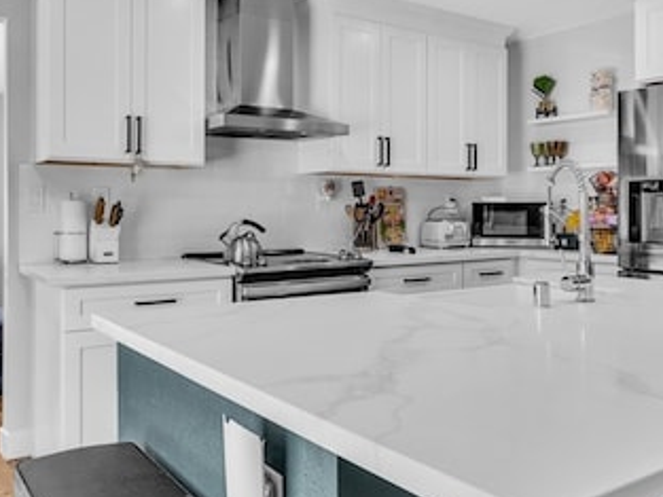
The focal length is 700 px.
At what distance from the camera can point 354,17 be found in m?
3.93

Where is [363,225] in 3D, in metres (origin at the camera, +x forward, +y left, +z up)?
(4.41, -0.19, 0.15)

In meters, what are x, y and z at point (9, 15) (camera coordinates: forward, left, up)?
(3.06, 1.47, 1.06)

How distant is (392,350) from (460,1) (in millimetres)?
3377

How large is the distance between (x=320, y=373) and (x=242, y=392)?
5.0 inches

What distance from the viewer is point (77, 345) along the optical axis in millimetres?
2747

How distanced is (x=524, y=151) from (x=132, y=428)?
12.6 ft

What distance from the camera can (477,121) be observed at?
4.55 m

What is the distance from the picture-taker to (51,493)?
1263mm

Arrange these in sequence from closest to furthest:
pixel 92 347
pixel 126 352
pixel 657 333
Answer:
pixel 657 333
pixel 126 352
pixel 92 347

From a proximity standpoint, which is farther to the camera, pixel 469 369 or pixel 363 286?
pixel 363 286

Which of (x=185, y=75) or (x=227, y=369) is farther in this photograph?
(x=185, y=75)

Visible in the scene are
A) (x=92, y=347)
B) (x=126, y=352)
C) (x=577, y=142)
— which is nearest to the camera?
(x=126, y=352)

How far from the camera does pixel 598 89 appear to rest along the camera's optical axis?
4.32 m

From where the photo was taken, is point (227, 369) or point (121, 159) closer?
point (227, 369)

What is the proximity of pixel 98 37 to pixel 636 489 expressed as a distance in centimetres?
295

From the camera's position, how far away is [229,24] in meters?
3.60

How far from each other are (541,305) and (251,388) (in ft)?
3.40

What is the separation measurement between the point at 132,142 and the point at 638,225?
2502 mm

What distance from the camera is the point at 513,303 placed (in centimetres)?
184

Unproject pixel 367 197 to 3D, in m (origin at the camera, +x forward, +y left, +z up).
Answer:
(4.49, -0.22, 0.33)

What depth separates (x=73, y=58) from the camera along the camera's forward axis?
9.76 ft

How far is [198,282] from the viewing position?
3.06 m
